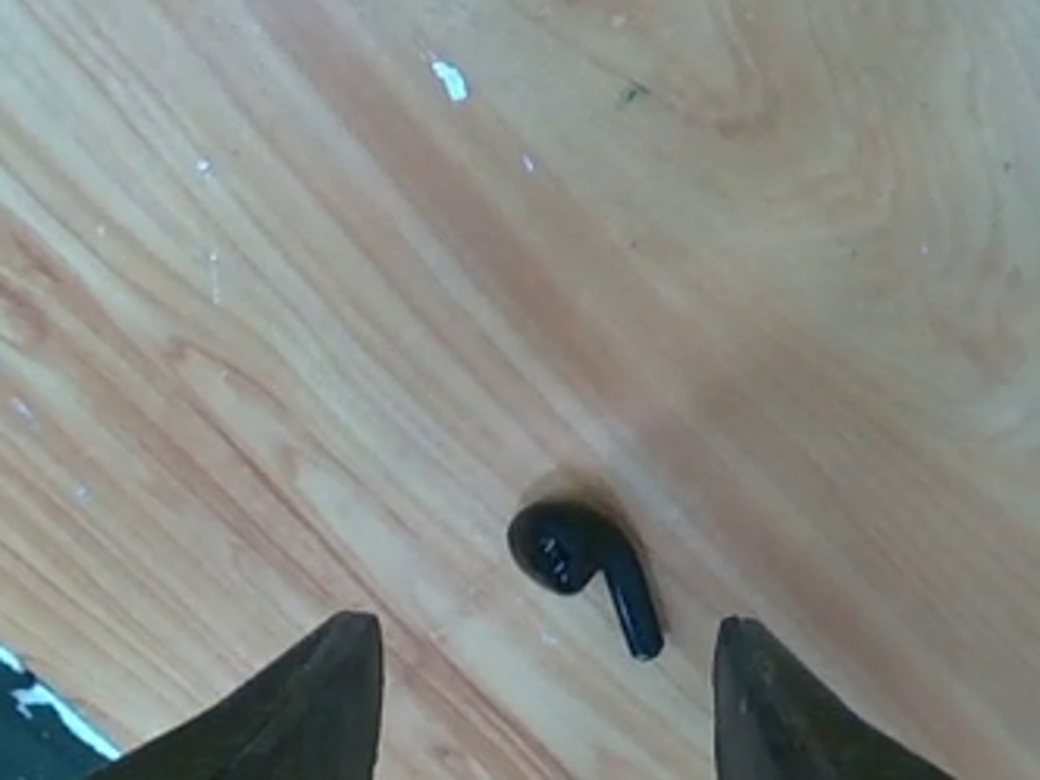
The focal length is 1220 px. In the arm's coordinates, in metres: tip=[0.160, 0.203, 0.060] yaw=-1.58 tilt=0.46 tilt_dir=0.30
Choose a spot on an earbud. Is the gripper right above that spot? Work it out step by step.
Earbud: pixel (562, 543)
Going straight down, the gripper lands at: (603, 487)
Offset right in the picture ≈ -0.006 m
Offset up in the picture ≈ -0.007 m
Picture right, in the arm's axes = (cos(yaw), sin(yaw)) = (cos(-1.58), sin(-1.58)) = (-0.009, -1.000)
Picture up, in the arm's axes = (-sin(yaw), cos(yaw)) = (1.000, -0.009)
Move = offset right · picture right + offset up · picture up = -0.006 · (-0.009, -1.000) + (-0.007) · (1.000, -0.009) = (-0.007, 0.006) m
New position = tip + move = (0.160, 0.203) + (-0.007, 0.006) = (0.153, 0.209) m
Distance to move = √((-0.007)² + 0.006²) = 0.009 m
Lined up (within 0.02 m)? 0.009 < 0.02, so yes
